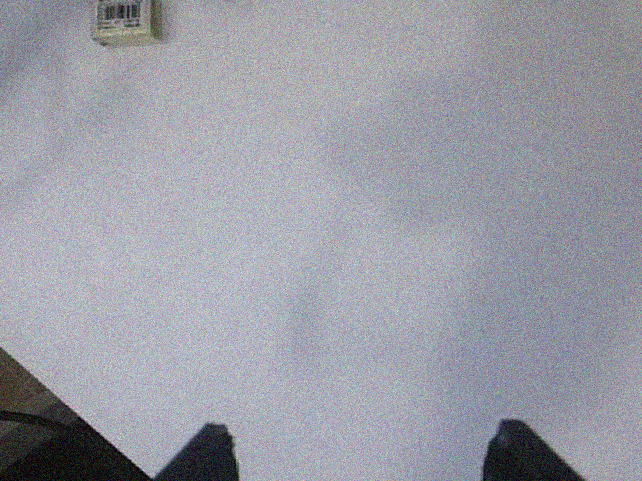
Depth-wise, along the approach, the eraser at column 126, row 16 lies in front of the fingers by 27.6 cm.
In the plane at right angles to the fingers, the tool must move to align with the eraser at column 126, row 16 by 10.7 cm to the left and 5.4 cm up.
